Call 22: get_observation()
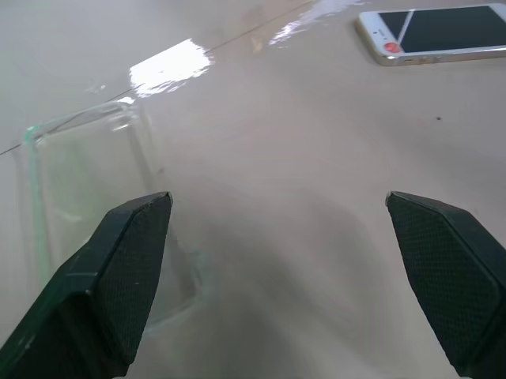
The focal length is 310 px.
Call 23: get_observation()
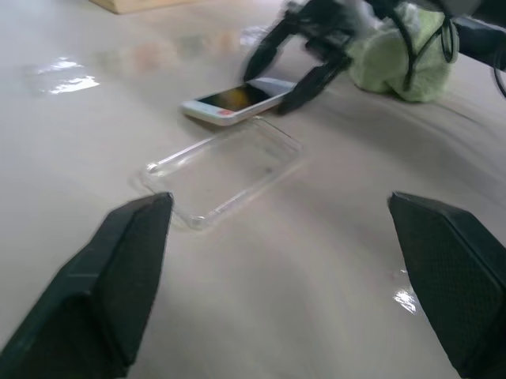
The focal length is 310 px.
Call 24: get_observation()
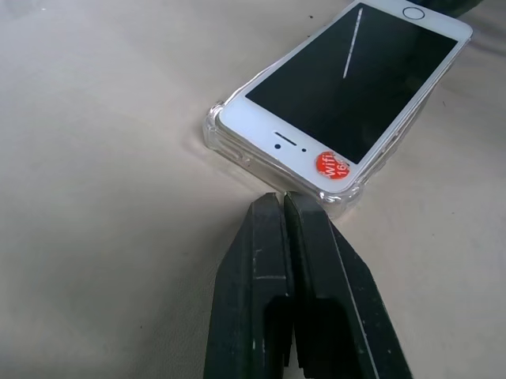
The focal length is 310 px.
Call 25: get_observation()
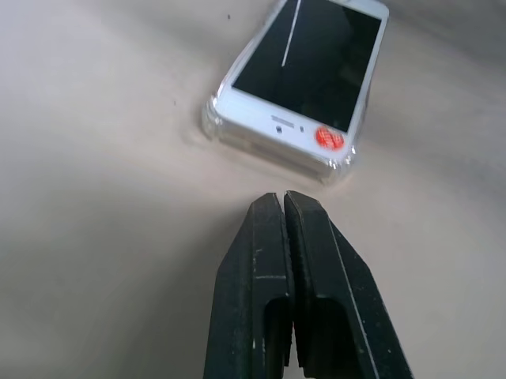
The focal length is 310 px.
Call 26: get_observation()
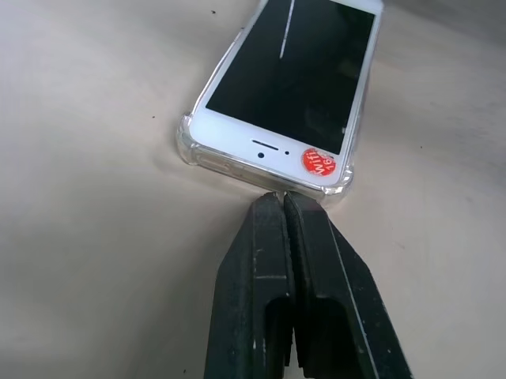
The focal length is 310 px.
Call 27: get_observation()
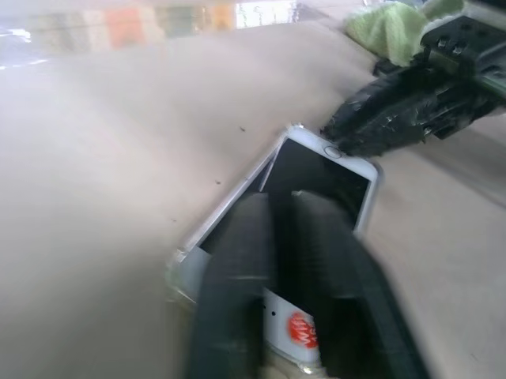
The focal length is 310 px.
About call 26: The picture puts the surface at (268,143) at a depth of 4.3 inches.
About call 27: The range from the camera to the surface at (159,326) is 3.7 inches.
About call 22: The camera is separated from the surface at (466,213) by 2.9 inches.
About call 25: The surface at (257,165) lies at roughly 4.7 inches from the camera.
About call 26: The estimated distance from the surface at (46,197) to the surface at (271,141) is 2.9 inches.
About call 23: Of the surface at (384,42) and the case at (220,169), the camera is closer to the case at (220,169).
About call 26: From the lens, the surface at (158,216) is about 4.0 inches away.
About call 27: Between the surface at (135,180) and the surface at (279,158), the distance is 2.8 inches.
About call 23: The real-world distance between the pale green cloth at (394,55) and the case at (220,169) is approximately 9.5 inches.
